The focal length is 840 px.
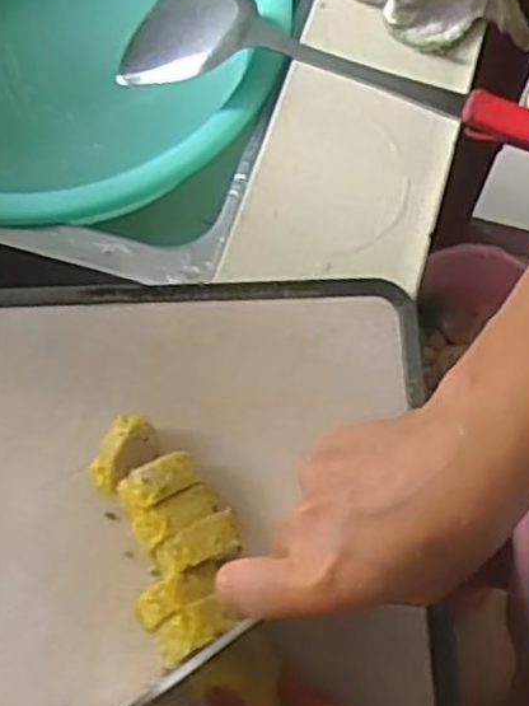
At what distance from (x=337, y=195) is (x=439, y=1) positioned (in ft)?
0.498

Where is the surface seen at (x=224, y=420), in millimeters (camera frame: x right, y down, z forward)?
(-20, 35, 452)

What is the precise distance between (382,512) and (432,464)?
0.026 m

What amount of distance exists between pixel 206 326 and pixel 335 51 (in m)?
0.207

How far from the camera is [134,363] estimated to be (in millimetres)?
462

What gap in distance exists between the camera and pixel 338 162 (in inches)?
20.19

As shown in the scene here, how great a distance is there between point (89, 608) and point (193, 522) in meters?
0.070

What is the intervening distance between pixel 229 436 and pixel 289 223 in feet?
0.440

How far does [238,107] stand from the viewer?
55.7 cm

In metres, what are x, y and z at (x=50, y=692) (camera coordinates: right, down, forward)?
(-0.100, 0.159, 0.406)

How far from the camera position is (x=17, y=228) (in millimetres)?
537

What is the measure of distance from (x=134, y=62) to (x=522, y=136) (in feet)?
0.849

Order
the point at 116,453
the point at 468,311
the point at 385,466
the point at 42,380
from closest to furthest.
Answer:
the point at 385,466 → the point at 116,453 → the point at 42,380 → the point at 468,311

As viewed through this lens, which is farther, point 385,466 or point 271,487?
point 271,487

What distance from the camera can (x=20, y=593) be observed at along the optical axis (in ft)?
1.383

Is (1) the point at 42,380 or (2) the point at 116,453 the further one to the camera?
(1) the point at 42,380

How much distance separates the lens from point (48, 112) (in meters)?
0.669

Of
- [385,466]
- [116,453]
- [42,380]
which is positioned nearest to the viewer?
[385,466]

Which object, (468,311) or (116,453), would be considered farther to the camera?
(468,311)

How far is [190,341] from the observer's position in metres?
0.465

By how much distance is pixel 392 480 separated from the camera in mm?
315

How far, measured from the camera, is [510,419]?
301 millimetres

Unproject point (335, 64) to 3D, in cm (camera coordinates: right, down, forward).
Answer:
(4.6, -18.5, 53.5)
